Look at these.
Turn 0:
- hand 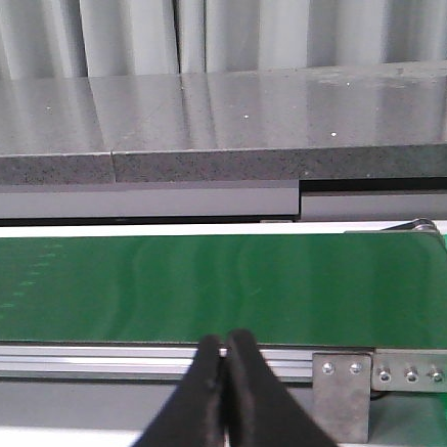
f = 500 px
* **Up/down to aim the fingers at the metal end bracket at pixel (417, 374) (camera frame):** Down
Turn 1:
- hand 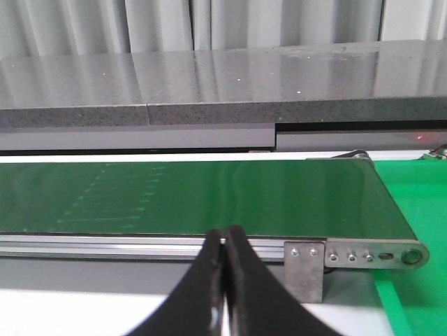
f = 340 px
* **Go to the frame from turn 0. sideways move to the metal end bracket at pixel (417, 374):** 11 centimeters right
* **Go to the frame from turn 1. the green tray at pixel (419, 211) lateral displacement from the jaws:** 25 centimeters right
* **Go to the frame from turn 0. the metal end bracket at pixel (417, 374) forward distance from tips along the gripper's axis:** 14 centimeters
